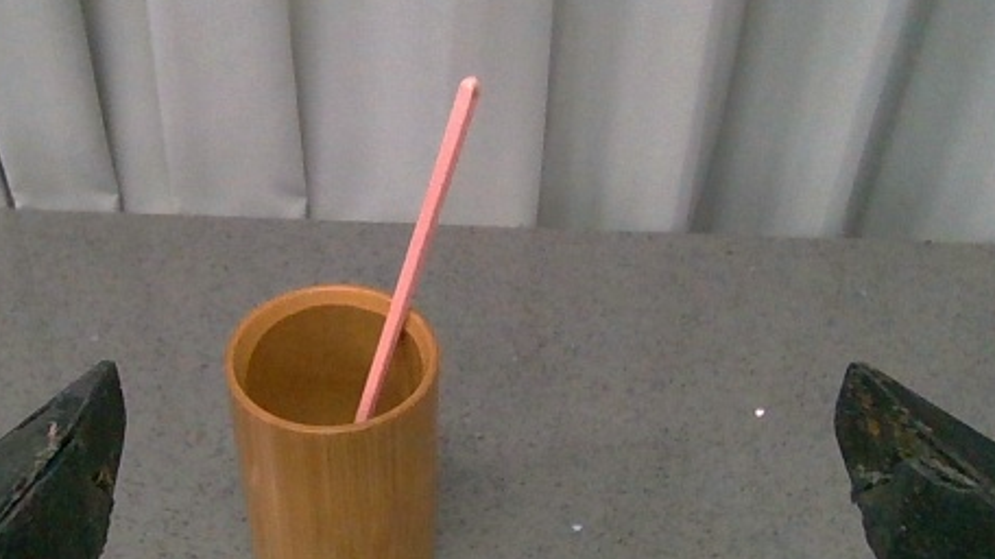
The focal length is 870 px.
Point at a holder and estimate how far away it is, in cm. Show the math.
Position in the image: (334, 468)
Endpoints: (241, 465), (435, 465)
Apparent size = 435 - 241 = 194 px
Real size ≈ 7.4 cm
Depth = focal length * real size / apparent size = 870 * 7.4 / 194 = 33.2 cm
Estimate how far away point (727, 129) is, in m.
0.653
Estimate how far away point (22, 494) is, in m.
0.076
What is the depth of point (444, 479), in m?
0.439
